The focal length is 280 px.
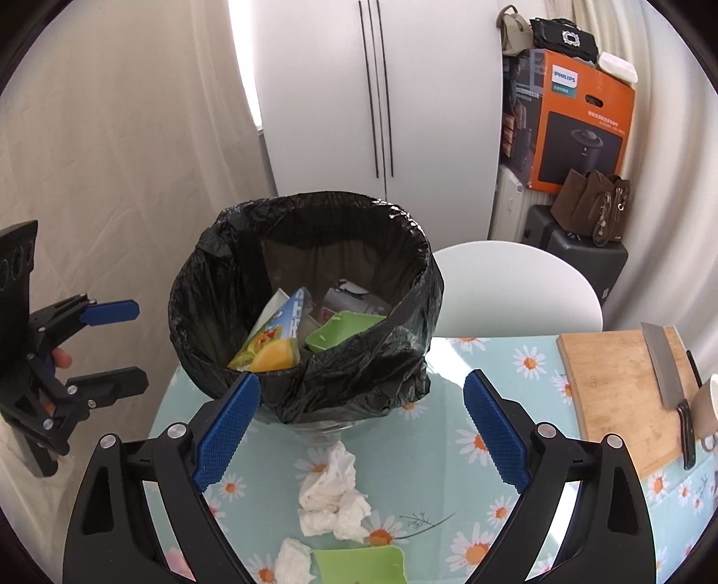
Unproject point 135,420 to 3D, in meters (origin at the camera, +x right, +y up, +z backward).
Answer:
(-0.503, -0.276, -0.425)

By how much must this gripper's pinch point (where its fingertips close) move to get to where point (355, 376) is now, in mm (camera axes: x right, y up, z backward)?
(-3, -5, -14)

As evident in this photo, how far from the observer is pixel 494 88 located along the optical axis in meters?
0.740

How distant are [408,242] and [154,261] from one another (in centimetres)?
59.6

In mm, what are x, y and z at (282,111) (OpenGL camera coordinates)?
(-312, 763, -911)

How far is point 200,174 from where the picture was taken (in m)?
0.652

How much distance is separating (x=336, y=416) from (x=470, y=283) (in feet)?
1.079

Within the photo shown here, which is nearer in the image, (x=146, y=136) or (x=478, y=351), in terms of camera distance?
(x=478, y=351)

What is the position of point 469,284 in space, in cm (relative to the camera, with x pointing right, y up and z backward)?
(17.5, 2.3, -41.3)

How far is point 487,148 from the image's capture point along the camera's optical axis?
92.9 cm

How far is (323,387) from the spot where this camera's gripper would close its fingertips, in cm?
2.8

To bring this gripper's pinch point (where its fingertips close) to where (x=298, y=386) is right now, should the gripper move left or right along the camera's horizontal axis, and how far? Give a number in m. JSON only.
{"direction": "left", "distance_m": 0.035}

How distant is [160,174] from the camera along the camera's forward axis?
499 millimetres

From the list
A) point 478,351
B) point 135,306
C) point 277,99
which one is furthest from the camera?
point 277,99

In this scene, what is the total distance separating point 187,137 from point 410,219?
0.717m

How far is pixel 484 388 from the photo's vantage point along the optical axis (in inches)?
3.67

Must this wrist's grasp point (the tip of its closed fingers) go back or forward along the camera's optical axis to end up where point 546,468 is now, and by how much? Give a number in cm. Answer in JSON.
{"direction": "back", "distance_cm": 7.9}

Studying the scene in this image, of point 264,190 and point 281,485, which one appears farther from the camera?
point 264,190

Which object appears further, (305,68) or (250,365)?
(305,68)

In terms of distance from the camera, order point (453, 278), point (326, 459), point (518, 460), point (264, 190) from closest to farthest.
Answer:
point (518, 460), point (326, 459), point (453, 278), point (264, 190)

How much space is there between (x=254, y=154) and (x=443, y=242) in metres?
0.955

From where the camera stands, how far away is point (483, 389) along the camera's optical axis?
0.093 m

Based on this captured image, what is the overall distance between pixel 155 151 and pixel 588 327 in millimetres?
974

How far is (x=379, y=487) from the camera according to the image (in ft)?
0.790

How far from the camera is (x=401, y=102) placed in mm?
856

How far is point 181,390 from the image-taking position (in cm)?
33.9

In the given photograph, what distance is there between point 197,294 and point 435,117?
105.5 cm
